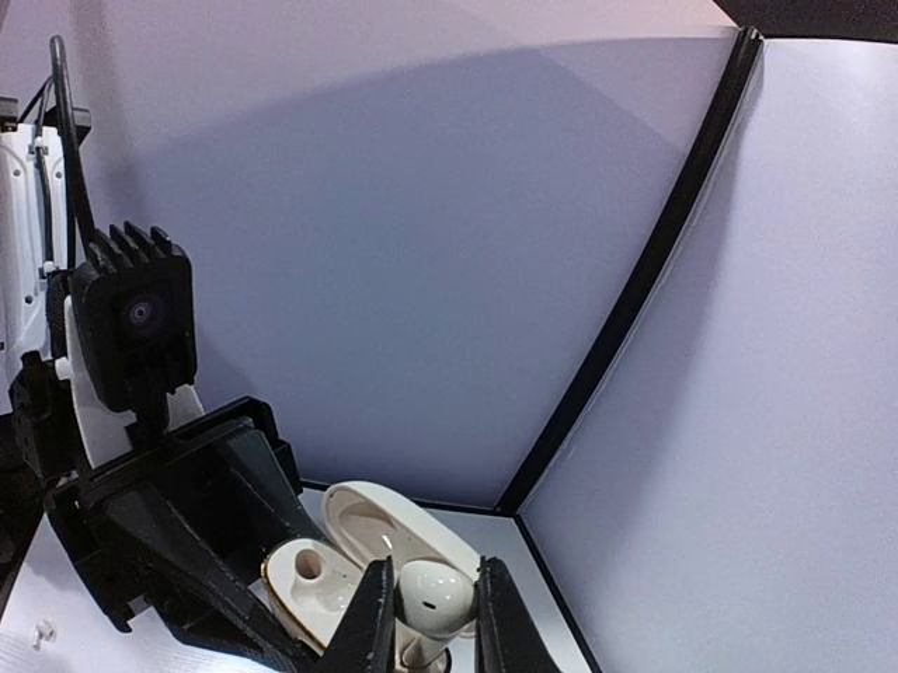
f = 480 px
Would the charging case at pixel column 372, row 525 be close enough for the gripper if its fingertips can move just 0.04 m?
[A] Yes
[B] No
A
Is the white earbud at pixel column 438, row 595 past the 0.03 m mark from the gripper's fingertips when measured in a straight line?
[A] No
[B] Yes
A
